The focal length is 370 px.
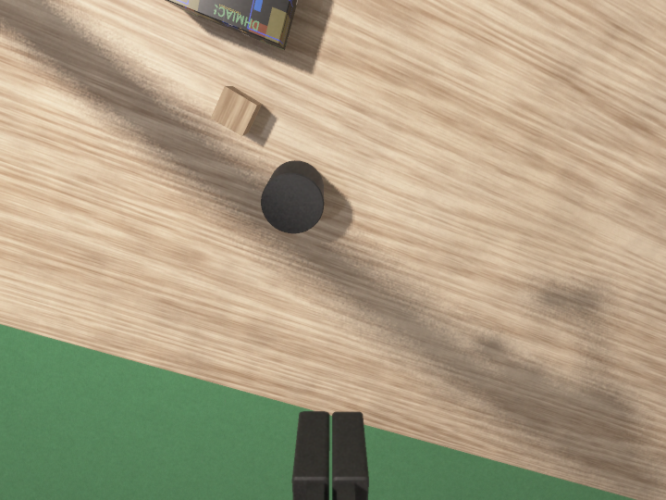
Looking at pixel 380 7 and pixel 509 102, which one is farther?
pixel 509 102

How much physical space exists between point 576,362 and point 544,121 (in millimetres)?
356

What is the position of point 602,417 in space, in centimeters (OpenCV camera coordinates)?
(42.8, 26.5, 58.1)

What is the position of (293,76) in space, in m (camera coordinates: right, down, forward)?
(-0.040, -0.176, 0.370)

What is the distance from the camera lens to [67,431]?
1.517m

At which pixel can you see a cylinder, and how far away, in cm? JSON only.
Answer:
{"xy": [293, 197], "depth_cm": 35.4}

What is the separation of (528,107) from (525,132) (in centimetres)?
2.6

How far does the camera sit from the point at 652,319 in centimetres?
50.6

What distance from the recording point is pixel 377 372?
0.531 meters

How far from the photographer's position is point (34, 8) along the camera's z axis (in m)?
0.341

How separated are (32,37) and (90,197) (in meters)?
0.158

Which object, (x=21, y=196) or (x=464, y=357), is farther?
(x=464, y=357)

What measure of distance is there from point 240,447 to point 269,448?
0.124 meters

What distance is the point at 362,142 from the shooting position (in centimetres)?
39.8

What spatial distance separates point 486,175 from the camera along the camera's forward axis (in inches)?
16.42

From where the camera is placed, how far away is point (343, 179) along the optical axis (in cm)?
41.4

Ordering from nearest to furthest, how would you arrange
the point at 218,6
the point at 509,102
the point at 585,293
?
1. the point at 218,6
2. the point at 509,102
3. the point at 585,293

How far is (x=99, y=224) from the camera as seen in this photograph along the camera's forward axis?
42.8 cm

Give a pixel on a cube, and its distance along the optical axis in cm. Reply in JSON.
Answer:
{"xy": [236, 110], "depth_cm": 35.1}
